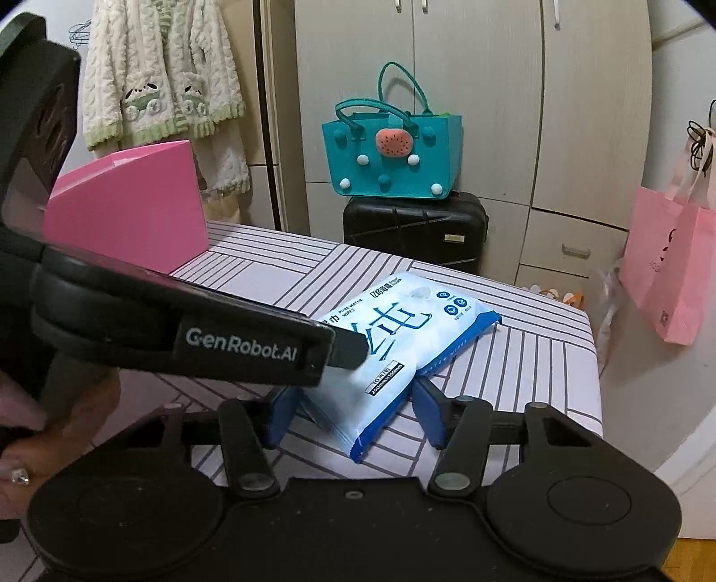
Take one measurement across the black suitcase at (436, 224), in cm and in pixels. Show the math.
Real span ≈ 34.8 cm
Edge pixels: (347, 203), (486, 237)
Apparent span = sqrt((486 - 347)^2 + (237 - 203)^2) = 143 px
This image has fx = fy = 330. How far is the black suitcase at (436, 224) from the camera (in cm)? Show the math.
Depth = focal length * real span / apparent span = 330 * 34.8 / 143 = 80.3 cm
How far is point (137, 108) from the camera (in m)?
0.687
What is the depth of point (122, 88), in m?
0.624
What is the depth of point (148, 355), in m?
0.064
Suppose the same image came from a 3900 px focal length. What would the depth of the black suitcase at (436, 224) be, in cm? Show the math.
Depth = focal length * real span / apparent span = 3900 * 34.8 / 143 = 949.1 cm
